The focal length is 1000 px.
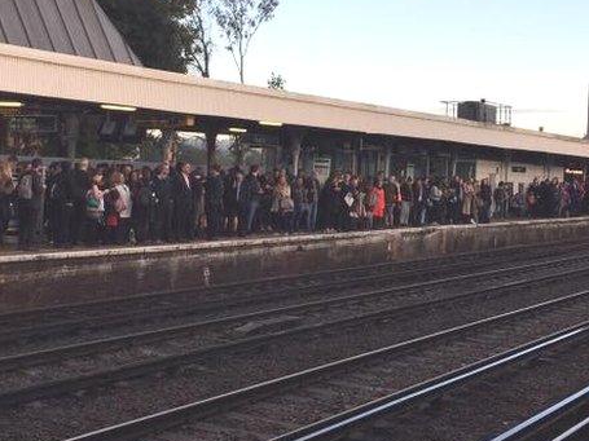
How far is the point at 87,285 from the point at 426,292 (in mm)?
6279

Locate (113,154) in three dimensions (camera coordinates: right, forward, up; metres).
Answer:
(-9.05, 50.07, 3.30)

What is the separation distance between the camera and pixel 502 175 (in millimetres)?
41138

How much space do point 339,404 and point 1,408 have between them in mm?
3152

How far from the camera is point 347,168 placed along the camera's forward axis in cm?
3115

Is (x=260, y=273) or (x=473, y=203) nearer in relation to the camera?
(x=260, y=273)

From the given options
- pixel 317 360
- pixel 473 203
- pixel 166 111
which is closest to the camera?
pixel 317 360

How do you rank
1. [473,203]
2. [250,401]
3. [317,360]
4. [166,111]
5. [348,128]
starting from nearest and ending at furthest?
1. [250,401]
2. [317,360]
3. [166,111]
4. [348,128]
5. [473,203]

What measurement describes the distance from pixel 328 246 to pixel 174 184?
4887 mm

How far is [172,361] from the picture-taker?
36.7 feet

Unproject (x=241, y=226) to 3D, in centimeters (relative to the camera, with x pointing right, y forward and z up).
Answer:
(-121, 2287, -14)

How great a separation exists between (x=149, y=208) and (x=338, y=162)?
12.1 m

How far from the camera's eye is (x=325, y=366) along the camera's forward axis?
11.1m

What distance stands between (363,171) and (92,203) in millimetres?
14983

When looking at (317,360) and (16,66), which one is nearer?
(317,360)

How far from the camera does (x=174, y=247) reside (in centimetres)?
1895

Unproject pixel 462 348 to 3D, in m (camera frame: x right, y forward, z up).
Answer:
(2.19, 13.13, -1.66)

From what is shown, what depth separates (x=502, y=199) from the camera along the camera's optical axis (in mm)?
38470

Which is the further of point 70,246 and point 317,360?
point 70,246

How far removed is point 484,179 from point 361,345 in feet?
85.1

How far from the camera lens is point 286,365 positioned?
1164 centimetres

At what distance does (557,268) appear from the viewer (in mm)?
24837

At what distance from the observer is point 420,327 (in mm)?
14732
